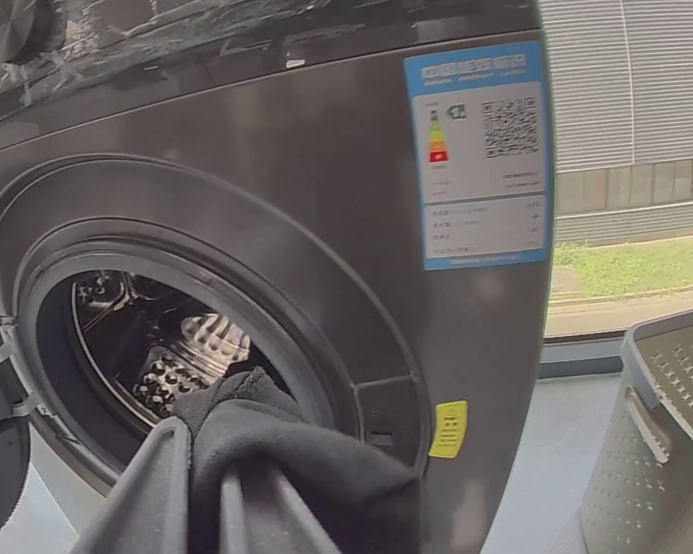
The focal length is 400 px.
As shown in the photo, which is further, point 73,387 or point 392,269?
point 73,387

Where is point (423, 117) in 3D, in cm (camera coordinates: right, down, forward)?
(4.0, -7.5, 19.1)

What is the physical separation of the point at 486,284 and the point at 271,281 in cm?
12.7

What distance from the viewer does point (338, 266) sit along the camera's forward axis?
23.6 centimetres

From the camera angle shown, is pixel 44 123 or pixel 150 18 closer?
pixel 150 18

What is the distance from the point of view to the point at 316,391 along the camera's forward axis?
0.29 meters

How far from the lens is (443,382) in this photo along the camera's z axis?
265 millimetres

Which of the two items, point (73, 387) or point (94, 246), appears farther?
point (73, 387)

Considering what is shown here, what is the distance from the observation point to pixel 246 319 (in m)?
0.26

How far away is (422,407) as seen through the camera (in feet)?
0.92

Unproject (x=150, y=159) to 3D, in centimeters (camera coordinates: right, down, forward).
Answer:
(-11.5, -7.0, 21.2)

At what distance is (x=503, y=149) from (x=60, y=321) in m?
0.43

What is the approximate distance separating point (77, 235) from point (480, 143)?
0.28m

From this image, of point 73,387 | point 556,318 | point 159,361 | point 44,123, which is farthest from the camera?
point 556,318

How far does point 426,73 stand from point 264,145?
9.0cm

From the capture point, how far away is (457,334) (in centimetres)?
24.8

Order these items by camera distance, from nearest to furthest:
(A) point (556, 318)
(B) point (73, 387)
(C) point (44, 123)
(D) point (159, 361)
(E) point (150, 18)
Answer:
1. (E) point (150, 18)
2. (C) point (44, 123)
3. (B) point (73, 387)
4. (D) point (159, 361)
5. (A) point (556, 318)

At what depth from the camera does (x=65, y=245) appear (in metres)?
0.26

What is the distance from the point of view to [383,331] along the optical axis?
0.836 feet

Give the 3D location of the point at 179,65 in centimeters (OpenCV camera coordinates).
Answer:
(-8.3, -11.4, 18.1)

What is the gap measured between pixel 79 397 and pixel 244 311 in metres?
0.29

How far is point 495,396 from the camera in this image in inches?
10.49

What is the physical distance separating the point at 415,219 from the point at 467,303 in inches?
2.31
